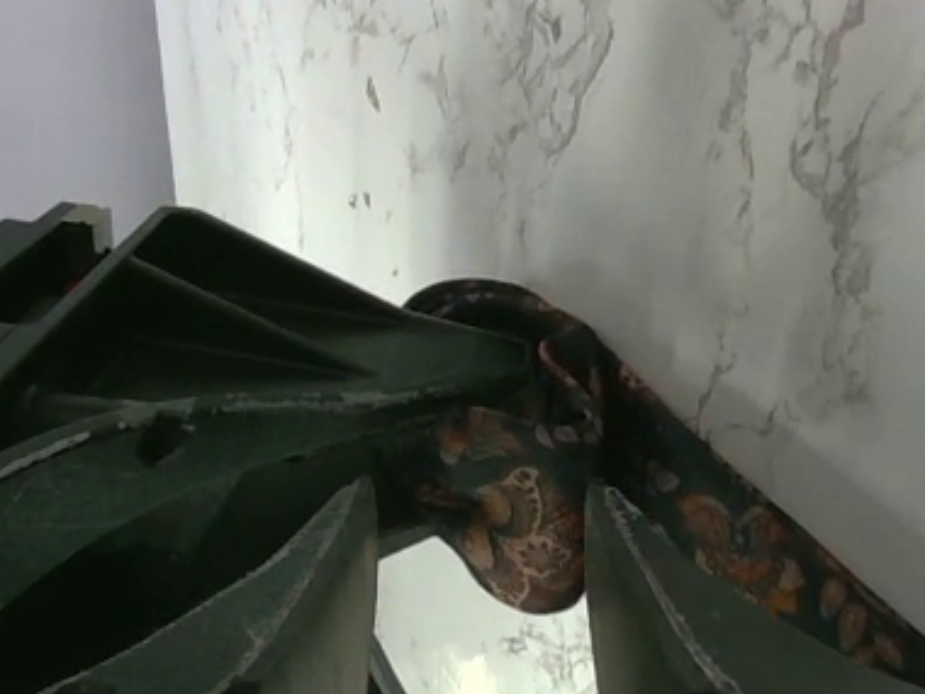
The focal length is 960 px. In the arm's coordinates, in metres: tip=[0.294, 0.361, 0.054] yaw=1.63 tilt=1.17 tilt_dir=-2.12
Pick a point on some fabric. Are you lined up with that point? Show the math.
Fabric: at (502, 478)
Spot straight below the gripper: (482, 505)
Gap right in the picture ≈ -0.018 m, ignoring height (the point only appears right of the landing spot because of the viewpoint)
Gap up in the picture ≈ -0.005 m, ignoring height (the point only appears above the landing spot because of the viewpoint)
Picture right, in the arm's axes = (cos(yaw), sin(yaw)) = (cos(1.63), sin(1.63)) = (-0.059, 0.998)
Picture up, in the arm's axes = (-sin(yaw), cos(yaw)) = (-0.998, -0.059)
Move = gap right * picture right + gap up * picture up = -0.018 * (-0.059, 0.998) + (-0.005) * (-0.998, -0.059) = (0.006, -0.018) m
Target = tip + move = (0.294, 0.361) + (0.006, -0.018) = (0.300, 0.343) m
Distance to move = sqrt(0.006^2 + (-0.018)^2) = 0.019 m
Lined up (within 0.02 m)? 0.019 < 0.02, so yes
